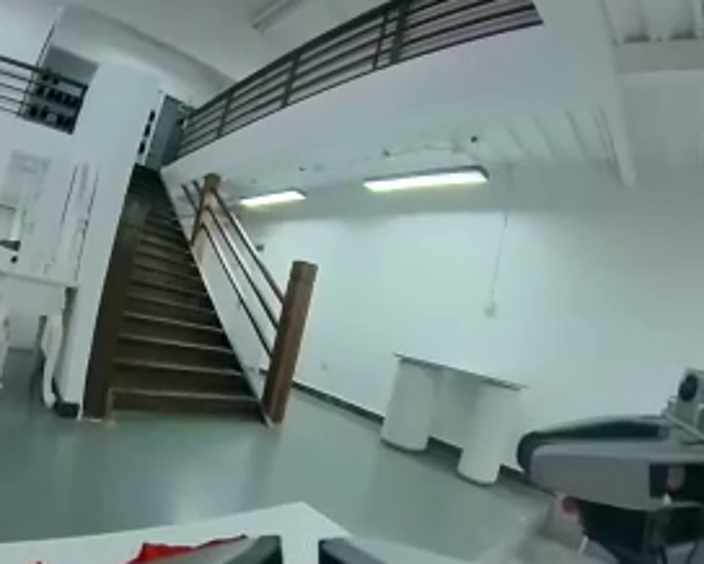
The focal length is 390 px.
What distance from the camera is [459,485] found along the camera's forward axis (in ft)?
8.107

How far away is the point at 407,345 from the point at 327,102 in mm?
2352

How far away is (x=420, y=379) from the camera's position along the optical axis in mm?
3088

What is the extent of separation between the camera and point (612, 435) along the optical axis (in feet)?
0.718

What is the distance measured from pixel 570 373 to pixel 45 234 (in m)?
4.695

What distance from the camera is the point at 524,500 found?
2404mm

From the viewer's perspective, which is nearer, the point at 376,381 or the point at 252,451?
the point at 252,451

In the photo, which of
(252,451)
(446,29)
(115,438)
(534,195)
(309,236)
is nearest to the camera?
(115,438)

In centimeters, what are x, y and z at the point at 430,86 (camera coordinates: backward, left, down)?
(-268.8, -56.4, -137.2)

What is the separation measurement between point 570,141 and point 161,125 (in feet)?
21.831

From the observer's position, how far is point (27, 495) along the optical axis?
99.2cm

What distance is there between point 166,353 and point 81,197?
51.08 inches

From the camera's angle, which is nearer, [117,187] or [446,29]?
[117,187]

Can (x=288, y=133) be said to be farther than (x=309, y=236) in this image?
No

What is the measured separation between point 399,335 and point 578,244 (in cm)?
182.1

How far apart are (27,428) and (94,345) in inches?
22.95

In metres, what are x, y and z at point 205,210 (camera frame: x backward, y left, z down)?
(-4.467, 1.707, -0.883)

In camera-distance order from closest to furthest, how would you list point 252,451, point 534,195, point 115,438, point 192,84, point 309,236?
point 115,438
point 252,451
point 534,195
point 309,236
point 192,84

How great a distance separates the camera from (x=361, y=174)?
4.534m

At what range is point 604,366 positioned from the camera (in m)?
2.680

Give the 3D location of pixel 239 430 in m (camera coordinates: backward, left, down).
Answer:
(-2.493, 0.775, 1.026)

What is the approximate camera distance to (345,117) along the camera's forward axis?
3.207 metres

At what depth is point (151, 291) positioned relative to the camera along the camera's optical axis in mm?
3245
